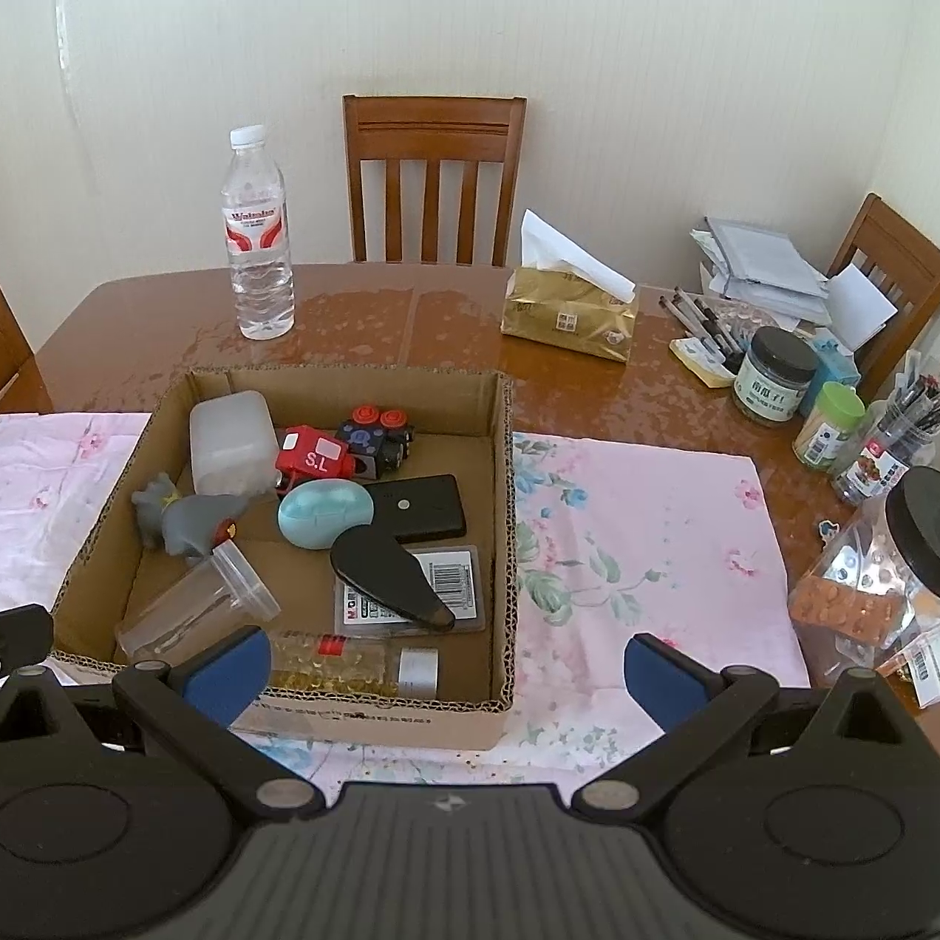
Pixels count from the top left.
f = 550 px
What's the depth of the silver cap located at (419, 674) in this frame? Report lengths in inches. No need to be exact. approx. 10 in
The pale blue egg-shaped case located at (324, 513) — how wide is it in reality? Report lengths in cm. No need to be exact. approx. 4 cm
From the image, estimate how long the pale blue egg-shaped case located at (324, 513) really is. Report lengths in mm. approx. 58 mm
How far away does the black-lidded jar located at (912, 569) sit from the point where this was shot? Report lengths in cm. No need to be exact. approx. 23 cm
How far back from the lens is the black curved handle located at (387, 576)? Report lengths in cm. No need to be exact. approx. 31 cm
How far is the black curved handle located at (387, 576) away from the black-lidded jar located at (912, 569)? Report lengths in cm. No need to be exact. approx. 31 cm
